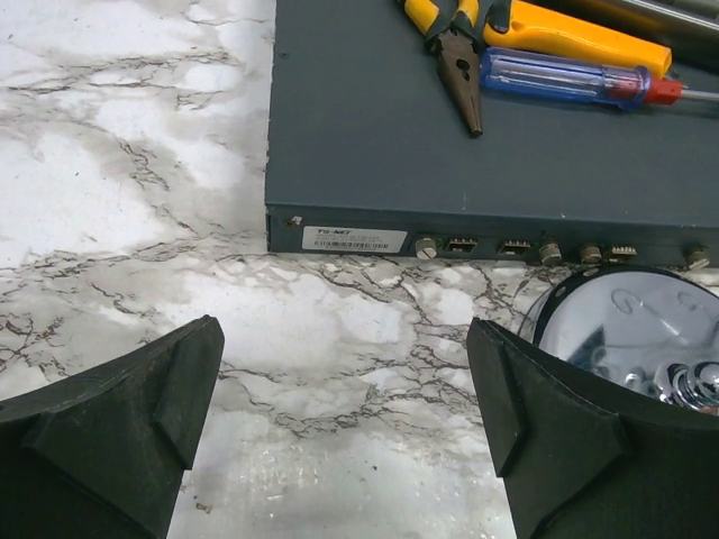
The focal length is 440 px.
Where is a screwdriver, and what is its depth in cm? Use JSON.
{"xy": [573, 80], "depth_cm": 24.2}
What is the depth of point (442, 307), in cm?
22.7
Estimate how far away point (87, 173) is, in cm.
23.0
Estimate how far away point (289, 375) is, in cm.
19.8
